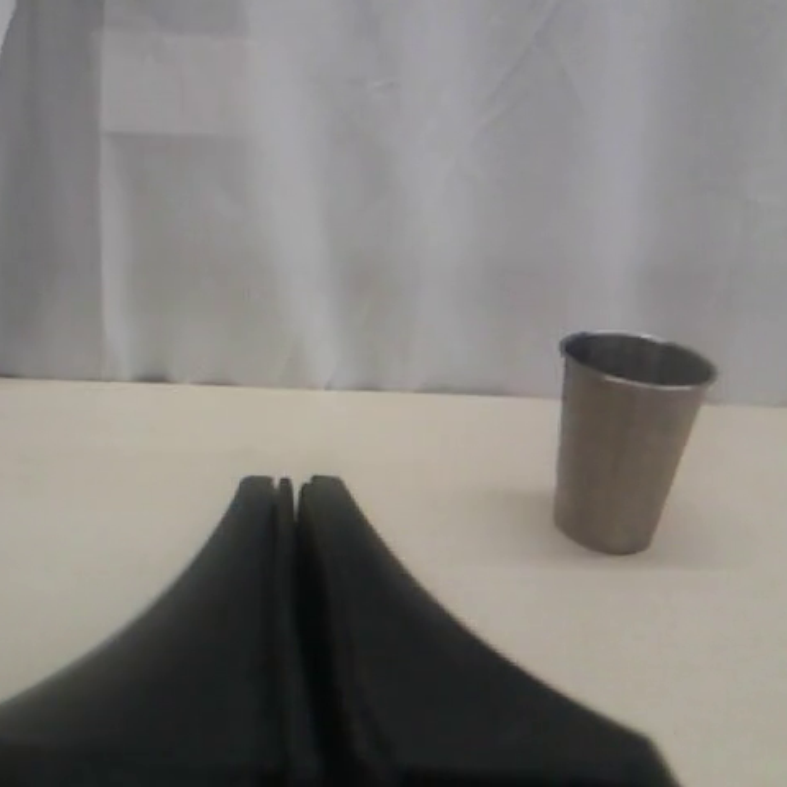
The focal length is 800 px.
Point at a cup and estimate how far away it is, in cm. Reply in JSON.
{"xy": [632, 389], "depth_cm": 45.2}
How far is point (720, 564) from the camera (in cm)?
49.7
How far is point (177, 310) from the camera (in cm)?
67.1
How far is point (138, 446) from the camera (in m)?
0.595
